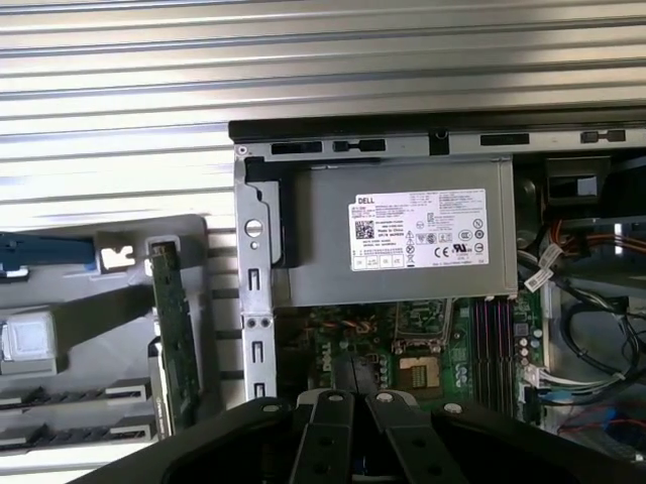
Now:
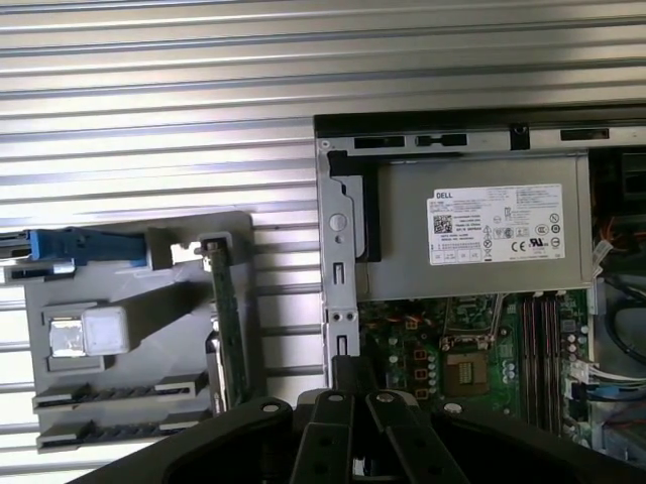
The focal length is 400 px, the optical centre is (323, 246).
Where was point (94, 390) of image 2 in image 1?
[46, 394]
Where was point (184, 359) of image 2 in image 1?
[138, 362]
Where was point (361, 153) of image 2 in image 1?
[278, 159]
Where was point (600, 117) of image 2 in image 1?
[520, 122]
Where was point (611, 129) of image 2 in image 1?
[530, 134]
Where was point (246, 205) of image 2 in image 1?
[202, 208]
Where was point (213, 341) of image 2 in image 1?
[156, 345]
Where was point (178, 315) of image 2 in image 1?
[128, 318]
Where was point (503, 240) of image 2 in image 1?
[425, 246]
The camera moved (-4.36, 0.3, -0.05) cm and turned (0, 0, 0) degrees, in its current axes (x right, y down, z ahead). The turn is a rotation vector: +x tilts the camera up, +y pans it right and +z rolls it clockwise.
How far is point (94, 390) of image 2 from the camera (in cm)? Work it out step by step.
In image 1: (46, 394)
Lens distortion: small
Corrected for the turn = (46, 394) rotated by (0, 0, 0) degrees = (46, 394)
Parallax in x = 46 − 94 = -48 px
Pixels from centre = 46 − 323 = -277 px
Depth = (focal length × move right − pixels from centre × move ahead) ÷ parallax = (400 × (-4.36) − (-277) × (-0.05)) ÷ (-48) = (-1744 − 13.85) ÷ (-48) = -1757.85 ÷ (-48) = 36.6 cm
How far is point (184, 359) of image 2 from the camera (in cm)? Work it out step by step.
In image 1: (138, 362)
Lens distortion: small
Corrected for the turn = (138, 362) rotated by (0, 0, 0) degrees = (138, 362)
Parallax in x = 138 − 184 = -46 px
Pixels from centre = 138 − 323 = -185 px
Depth = (focal length × move right − pixels from centre × move ahead) ÷ parallax = (400 × (-4.36) − (-185) × (-0.05)) ÷ (-46) = (-1744 − 9.25) ÷ (-46) = -1753.25 ÷ (-46) = 38.1 cm
